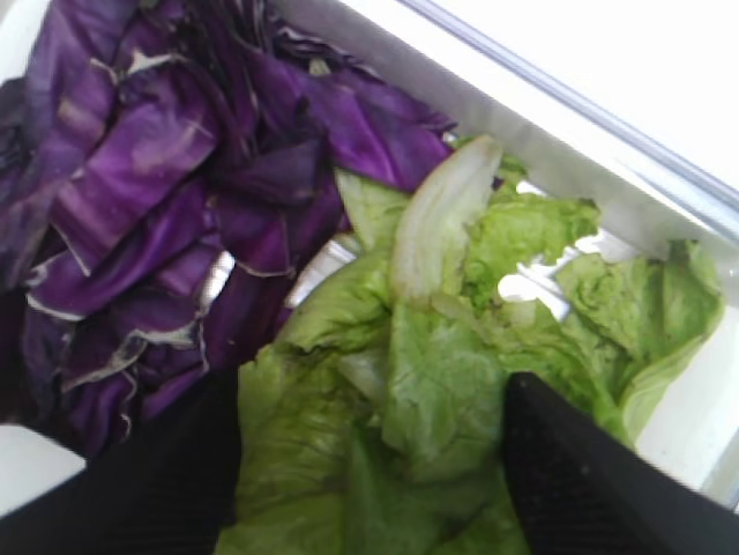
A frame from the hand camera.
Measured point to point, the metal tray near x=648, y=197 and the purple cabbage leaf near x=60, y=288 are 13.9 centimeters apart.
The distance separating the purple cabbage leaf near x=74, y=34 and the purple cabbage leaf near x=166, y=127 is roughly 3.3 centimeters.
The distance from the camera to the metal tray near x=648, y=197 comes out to 13.1 centimeters.
